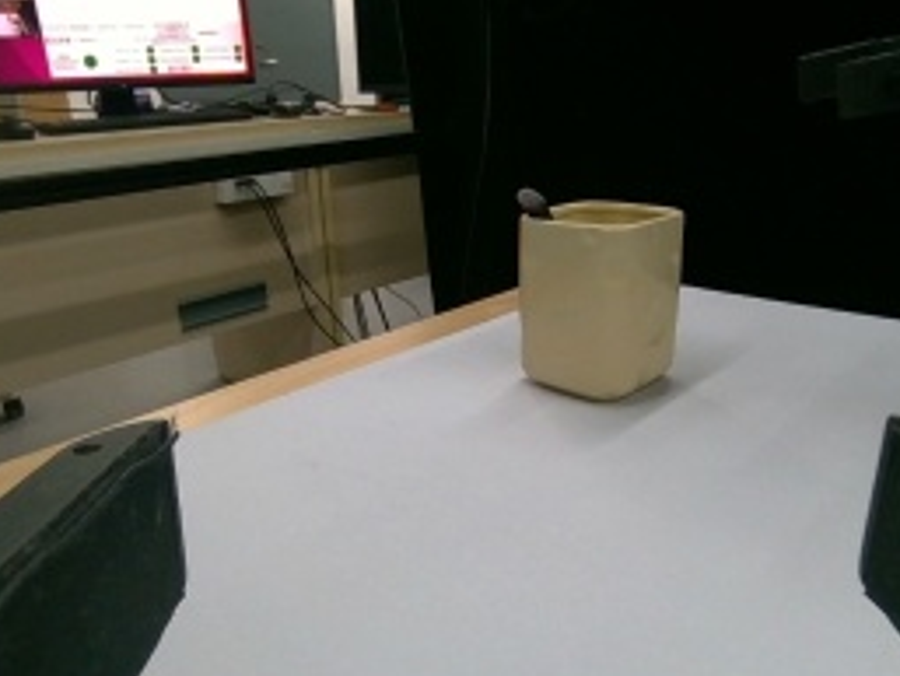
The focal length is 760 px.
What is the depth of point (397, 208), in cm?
182.9
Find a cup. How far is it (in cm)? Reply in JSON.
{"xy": [600, 299], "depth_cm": 44.1}
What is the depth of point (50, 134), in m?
1.477
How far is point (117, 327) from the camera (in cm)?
147.3
